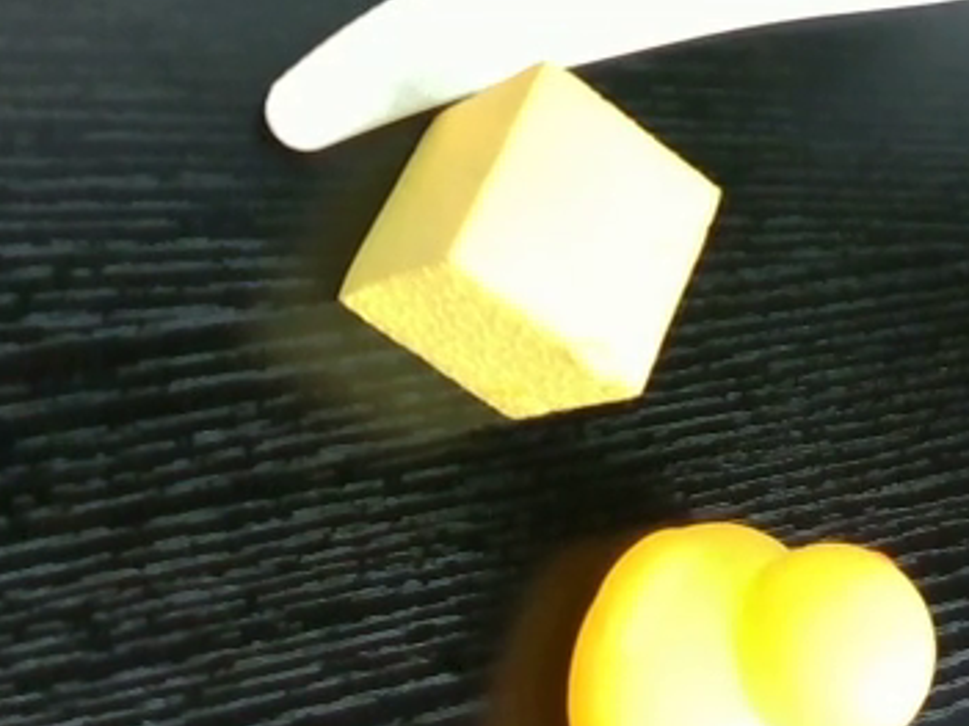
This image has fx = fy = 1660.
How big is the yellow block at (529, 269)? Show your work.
True span ≈ 4.8 cm
Edges: (456, 379), (629, 120)
Span in the image = √((629 - 456)² + (379 - 120)²) = 311 px
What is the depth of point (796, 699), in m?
0.233
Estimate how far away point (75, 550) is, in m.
0.218
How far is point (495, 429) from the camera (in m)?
0.257
